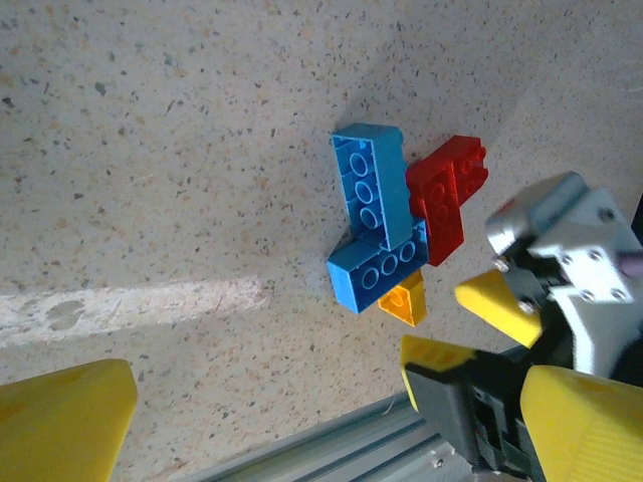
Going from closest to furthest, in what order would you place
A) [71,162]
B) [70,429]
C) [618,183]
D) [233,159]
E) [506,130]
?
[70,429], [71,162], [233,159], [506,130], [618,183]

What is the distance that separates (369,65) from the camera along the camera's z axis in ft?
0.685

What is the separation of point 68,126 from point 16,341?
3.27 inches

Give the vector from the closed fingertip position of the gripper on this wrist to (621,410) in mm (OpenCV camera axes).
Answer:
(51, -5, -25)

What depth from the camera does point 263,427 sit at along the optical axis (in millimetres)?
237

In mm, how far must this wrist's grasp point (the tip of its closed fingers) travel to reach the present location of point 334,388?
187

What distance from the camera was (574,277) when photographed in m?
0.138

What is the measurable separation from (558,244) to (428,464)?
0.342m

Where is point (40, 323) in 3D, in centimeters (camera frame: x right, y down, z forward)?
(-10.8, 3.2, 14.9)

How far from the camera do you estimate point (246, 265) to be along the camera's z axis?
198 mm

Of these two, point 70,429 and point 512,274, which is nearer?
point 70,429

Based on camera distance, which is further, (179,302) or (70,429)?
(179,302)

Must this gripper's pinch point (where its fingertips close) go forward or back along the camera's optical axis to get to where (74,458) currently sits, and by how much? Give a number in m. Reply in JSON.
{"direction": "back", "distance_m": 0.019}

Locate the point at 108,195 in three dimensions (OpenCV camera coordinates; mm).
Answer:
(-83, -17, 150)

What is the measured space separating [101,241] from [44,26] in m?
0.075

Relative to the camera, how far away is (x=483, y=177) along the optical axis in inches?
10.49

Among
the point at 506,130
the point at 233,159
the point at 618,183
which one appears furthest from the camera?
the point at 618,183

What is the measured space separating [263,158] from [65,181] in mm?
82

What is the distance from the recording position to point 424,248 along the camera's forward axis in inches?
9.70

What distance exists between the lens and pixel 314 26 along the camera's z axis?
0.601 feet

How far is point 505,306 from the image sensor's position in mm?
233

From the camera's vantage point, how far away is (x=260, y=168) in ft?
0.613

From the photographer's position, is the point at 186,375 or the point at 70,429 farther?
the point at 186,375

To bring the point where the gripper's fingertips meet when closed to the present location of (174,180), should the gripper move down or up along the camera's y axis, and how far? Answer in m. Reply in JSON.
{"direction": "up", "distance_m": 0.060}

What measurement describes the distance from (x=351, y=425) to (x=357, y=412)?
0.014 m

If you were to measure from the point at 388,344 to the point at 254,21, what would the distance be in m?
0.227

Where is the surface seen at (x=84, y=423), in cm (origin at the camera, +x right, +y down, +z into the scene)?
(-4.7, 3.6, 7.6)
